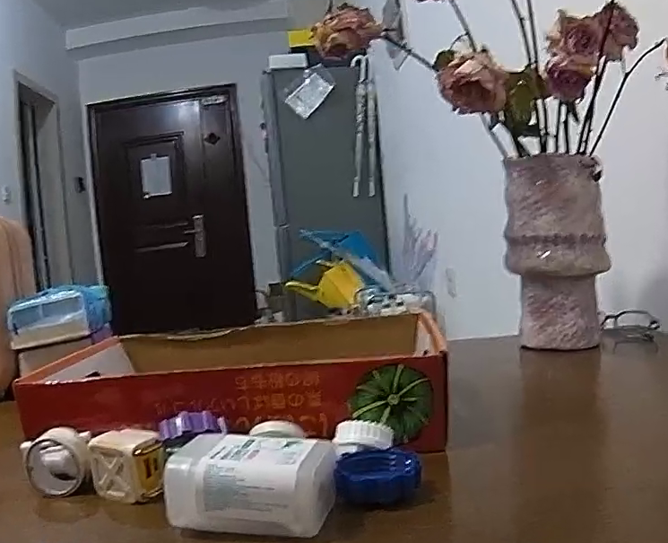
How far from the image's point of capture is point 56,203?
4.237 metres

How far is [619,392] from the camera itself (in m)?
0.567

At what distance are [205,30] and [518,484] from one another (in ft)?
16.479

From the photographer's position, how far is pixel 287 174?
10.978ft

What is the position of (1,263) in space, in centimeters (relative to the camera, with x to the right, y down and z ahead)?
(-40.6, -2.3, 75.3)

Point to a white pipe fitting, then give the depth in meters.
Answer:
[56, 462], 0.409 meters

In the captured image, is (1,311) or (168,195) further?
(168,195)

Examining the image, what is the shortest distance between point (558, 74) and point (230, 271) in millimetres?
4523

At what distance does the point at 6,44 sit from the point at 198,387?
3.746 meters

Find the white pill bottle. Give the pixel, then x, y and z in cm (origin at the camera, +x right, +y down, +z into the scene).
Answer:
(249, 486), at (-4.3, 10.9, 32.5)

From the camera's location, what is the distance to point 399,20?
2.481m

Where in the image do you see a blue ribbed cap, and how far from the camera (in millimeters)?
(379, 473), 366 millimeters

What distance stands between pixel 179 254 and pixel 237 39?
175.3 centimetres

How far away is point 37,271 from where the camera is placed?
12.784 ft

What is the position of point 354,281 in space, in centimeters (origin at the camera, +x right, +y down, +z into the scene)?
(9.0, 4.2, 291.7)

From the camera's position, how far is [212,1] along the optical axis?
460.5 centimetres

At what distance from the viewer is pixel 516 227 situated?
80.5 centimetres

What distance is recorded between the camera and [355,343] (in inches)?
26.40

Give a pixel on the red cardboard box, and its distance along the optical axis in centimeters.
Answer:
[236, 390], 45.4 centimeters

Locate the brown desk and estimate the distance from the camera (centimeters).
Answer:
(603, 467), 39.5 centimeters

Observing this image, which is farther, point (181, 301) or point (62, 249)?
point (181, 301)

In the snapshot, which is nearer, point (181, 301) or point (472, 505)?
point (472, 505)

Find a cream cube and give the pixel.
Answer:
[128, 464]
